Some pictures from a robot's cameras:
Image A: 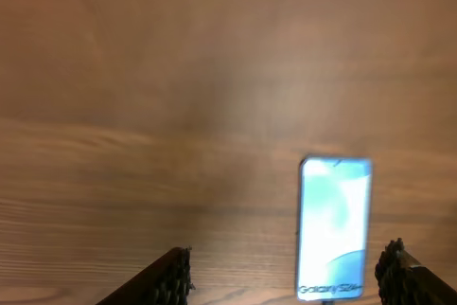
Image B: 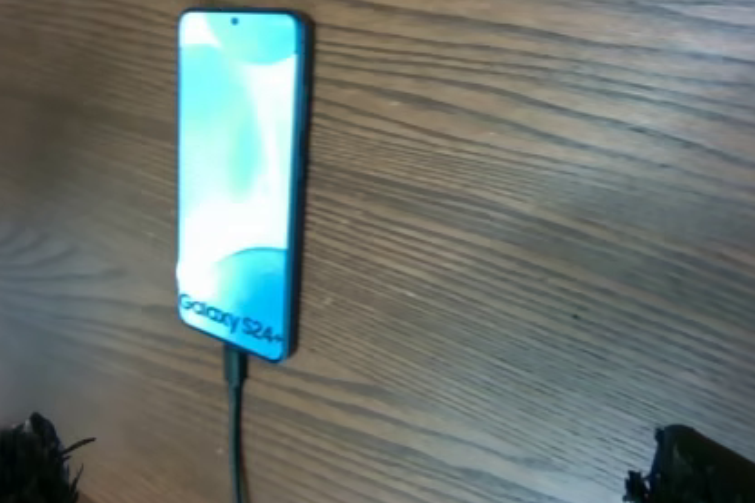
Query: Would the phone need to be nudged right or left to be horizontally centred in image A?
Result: Left.
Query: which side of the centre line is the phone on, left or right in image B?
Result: Left.
